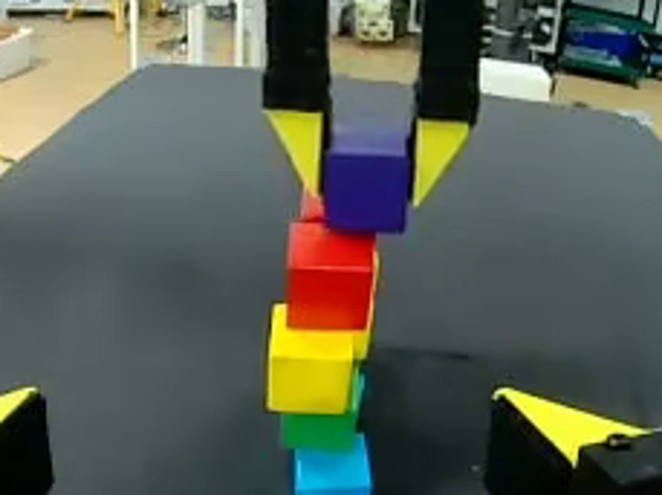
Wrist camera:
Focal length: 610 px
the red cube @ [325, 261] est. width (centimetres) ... 3.1
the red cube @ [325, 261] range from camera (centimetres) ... 21.3
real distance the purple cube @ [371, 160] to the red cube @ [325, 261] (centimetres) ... 3.9
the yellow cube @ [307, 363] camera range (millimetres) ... 211
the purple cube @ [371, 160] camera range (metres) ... 0.208
